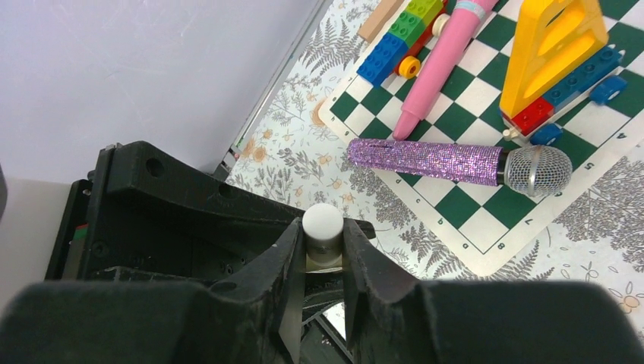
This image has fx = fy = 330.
camera-frame move from the yellow triangle @ (x=562, y=34) to the purple glitter tube @ (x=463, y=163): 3.2 cm to the left, 8.9 cm down and 9.9 cm forward
For the pink marker @ (x=417, y=100) to get to the purple glitter microphone @ (x=531, y=168), it must be dragged across the image to the right.
Vertical direction of the pink marker @ (x=417, y=100) from the purple glitter tube @ (x=463, y=163) in the frame: up
